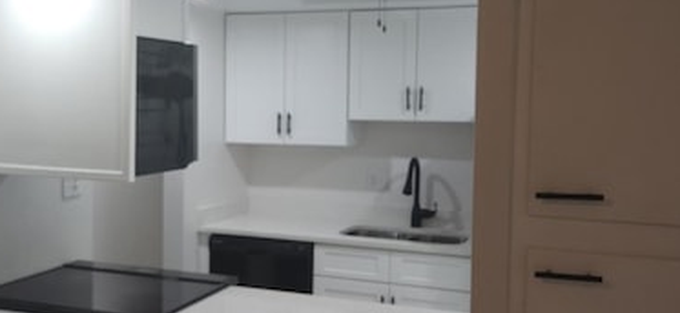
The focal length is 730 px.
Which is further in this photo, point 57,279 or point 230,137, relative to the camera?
point 230,137

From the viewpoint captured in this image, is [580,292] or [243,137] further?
[243,137]

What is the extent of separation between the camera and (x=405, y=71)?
432 centimetres

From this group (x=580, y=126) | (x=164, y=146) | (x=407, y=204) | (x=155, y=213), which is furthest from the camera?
(x=407, y=204)

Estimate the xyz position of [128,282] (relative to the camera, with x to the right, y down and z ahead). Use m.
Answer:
(-0.74, 0.44, 2.51)

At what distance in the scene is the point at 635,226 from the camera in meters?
1.52

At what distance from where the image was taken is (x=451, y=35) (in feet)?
13.9

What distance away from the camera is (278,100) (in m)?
4.60

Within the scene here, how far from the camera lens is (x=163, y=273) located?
104 inches

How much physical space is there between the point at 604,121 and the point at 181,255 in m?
3.20

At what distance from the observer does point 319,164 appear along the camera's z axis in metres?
4.90

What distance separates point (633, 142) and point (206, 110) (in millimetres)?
3395

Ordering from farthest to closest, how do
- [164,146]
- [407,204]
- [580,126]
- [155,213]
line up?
1. [407,204]
2. [155,213]
3. [164,146]
4. [580,126]

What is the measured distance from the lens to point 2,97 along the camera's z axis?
7.10ft

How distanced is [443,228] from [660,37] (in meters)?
3.20

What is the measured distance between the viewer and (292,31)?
4.53 m

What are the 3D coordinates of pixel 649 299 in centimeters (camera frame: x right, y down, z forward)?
(62, 29, 151)

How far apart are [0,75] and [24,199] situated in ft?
1.95

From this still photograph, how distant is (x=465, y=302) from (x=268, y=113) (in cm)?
167

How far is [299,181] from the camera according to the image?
4949mm

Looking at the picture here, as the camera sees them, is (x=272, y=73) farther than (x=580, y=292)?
Yes

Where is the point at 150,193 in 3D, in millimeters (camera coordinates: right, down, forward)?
(-1034, 203, 3936)

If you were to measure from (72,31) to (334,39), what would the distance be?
253cm
